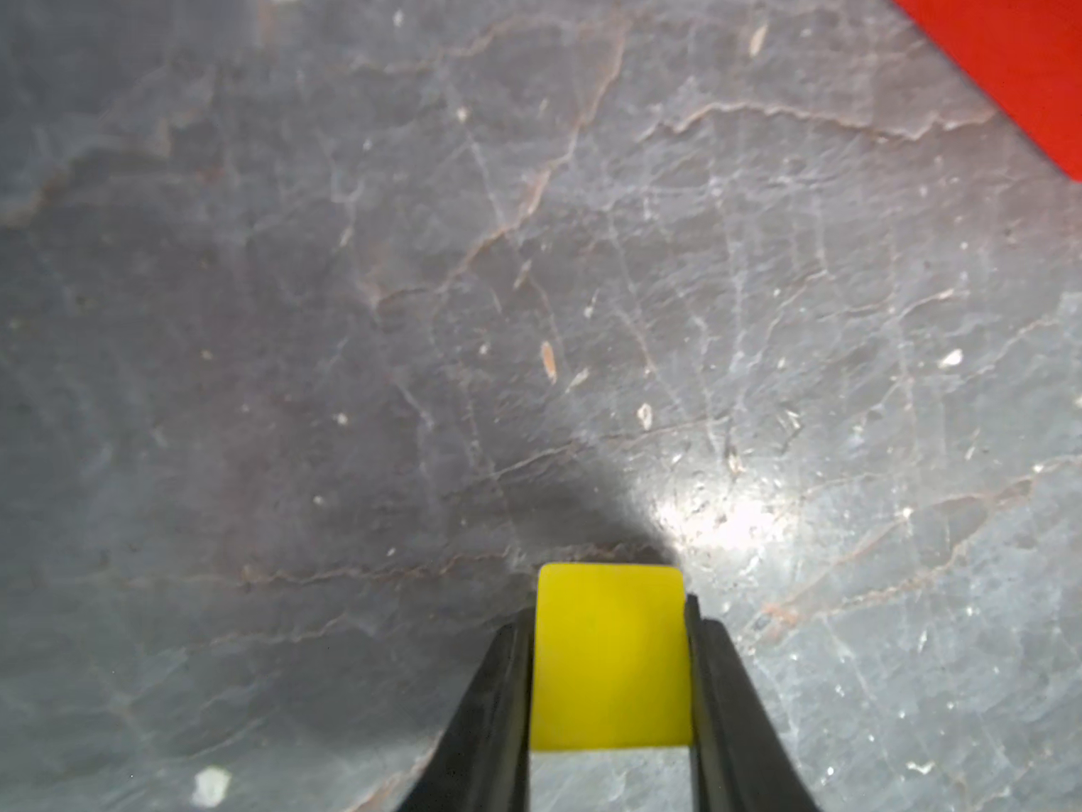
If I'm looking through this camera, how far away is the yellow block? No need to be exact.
9 cm
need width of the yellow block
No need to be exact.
3 cm
